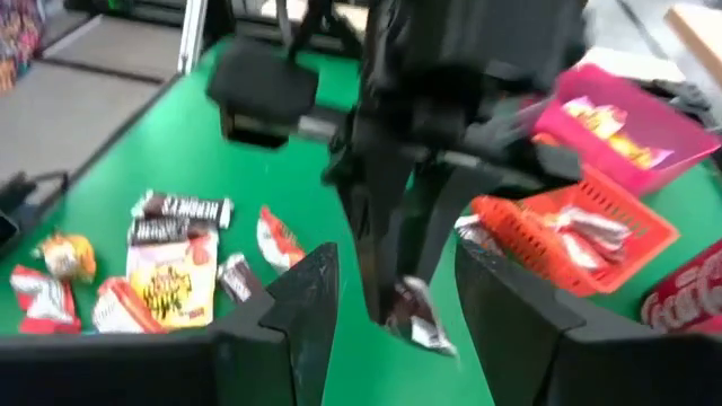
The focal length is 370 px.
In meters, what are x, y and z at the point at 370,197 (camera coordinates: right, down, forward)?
(0.005, -0.002, 0.160)

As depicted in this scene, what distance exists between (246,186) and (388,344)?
0.218 metres

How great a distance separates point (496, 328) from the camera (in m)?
0.080

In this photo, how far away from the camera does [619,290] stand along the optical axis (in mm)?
340

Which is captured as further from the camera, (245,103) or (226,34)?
(226,34)

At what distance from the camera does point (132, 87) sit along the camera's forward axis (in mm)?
1667

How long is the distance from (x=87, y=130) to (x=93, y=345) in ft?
5.895

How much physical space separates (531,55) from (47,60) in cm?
236.0

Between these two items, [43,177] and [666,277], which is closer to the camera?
[666,277]

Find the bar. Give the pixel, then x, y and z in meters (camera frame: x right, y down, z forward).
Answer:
(416, 314), at (0.024, 0.047, 0.155)

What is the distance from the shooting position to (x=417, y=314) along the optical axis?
0.509 ft

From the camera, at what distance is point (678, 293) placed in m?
0.282

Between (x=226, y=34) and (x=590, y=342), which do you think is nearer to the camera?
(x=590, y=342)

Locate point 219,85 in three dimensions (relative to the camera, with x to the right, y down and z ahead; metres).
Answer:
(-0.051, -0.043, 0.134)

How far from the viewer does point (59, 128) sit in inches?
56.92

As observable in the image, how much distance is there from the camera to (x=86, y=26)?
2.008 metres

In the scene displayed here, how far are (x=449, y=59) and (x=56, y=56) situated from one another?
2.347 m

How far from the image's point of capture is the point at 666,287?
0.967 ft
